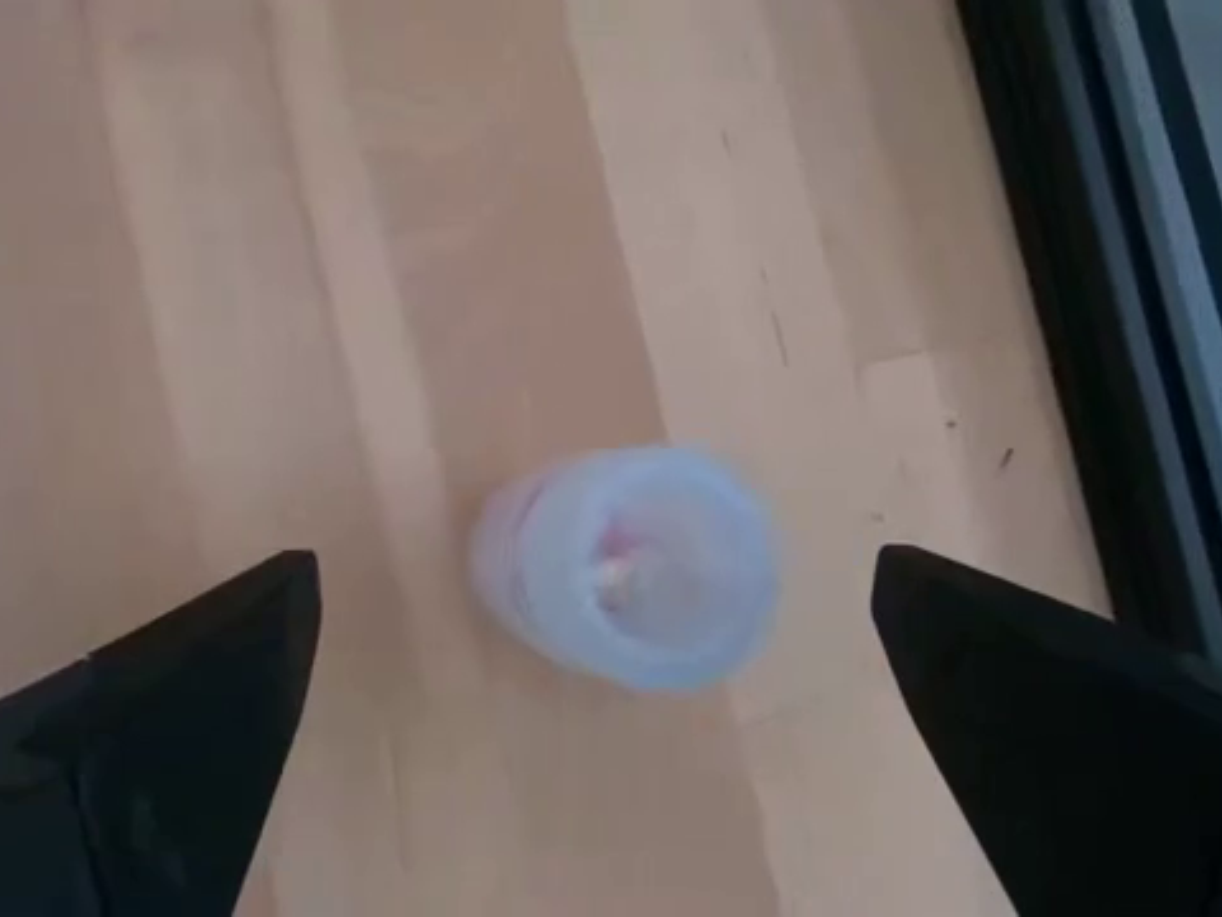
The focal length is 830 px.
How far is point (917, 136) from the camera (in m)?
0.195
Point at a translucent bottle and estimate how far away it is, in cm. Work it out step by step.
Pixel: (642, 518)
Edges: (625, 449), (625, 683)
Span in the image = 683 - 449 = 234 px
Real span ≈ 3.1 cm
Depth = focal length × real span / span in the image = 830 × 3.1 / 234 = 11.0 cm
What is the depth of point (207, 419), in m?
0.152
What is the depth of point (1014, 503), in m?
0.191
